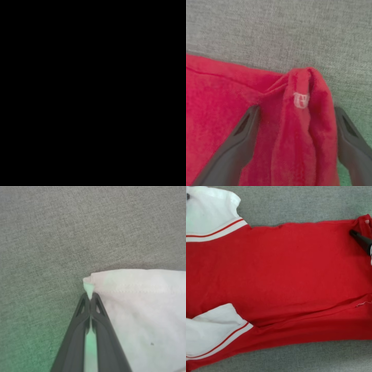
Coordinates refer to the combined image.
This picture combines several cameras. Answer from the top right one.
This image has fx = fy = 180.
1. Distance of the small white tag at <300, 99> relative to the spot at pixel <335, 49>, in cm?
It's about 3.8 centimeters.
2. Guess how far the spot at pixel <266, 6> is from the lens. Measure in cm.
10.8 centimeters.
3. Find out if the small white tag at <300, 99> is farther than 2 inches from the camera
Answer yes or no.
Yes.
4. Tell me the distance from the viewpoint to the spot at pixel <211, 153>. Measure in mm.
About 103 millimeters from the camera.
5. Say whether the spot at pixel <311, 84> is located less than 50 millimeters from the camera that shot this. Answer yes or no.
No.
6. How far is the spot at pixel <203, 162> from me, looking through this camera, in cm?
It's about 10.3 centimeters away.
